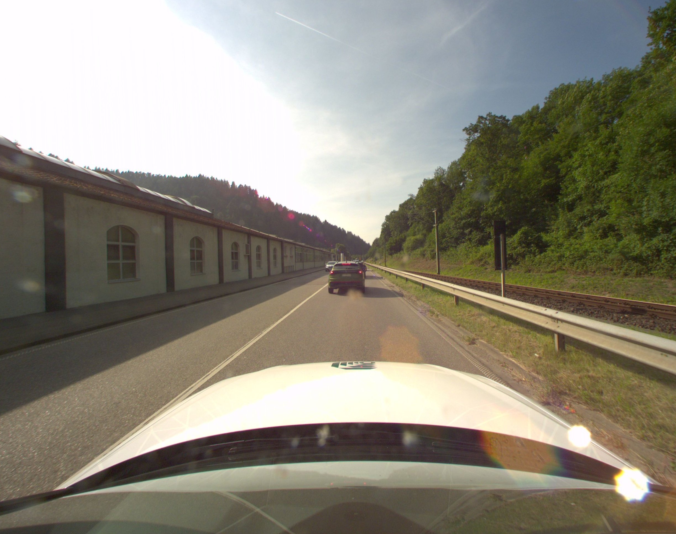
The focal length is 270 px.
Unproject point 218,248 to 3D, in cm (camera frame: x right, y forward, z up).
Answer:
(-792, 1824, 127)

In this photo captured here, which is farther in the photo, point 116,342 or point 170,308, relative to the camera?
point 170,308

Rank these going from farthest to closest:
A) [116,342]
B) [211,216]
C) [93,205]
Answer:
[211,216] > [93,205] > [116,342]

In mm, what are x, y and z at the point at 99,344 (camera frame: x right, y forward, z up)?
(-4532, 5373, -1448)

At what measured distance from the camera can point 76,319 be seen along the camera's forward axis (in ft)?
24.5

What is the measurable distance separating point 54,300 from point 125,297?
8.63 feet

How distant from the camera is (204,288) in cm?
1563

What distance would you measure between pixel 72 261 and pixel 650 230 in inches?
1064

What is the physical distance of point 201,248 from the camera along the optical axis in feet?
54.7

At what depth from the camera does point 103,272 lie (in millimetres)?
10251

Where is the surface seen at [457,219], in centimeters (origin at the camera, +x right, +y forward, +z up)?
(1834, 3977, 711)

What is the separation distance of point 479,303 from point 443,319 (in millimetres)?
1075

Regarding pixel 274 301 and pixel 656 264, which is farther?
pixel 656 264

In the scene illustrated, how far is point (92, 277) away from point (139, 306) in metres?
2.25

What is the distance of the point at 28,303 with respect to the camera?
8005 mm

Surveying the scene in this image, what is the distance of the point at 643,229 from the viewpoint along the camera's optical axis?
14.5 metres

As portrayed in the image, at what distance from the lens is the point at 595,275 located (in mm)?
16606

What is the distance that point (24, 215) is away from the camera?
7914 mm

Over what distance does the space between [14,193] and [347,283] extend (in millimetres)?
10377

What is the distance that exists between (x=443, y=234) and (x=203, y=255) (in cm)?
3965

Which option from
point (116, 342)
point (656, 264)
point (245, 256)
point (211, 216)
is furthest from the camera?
point (211, 216)

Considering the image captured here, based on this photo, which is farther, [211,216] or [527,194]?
[527,194]

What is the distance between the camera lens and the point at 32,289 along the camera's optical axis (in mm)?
8110
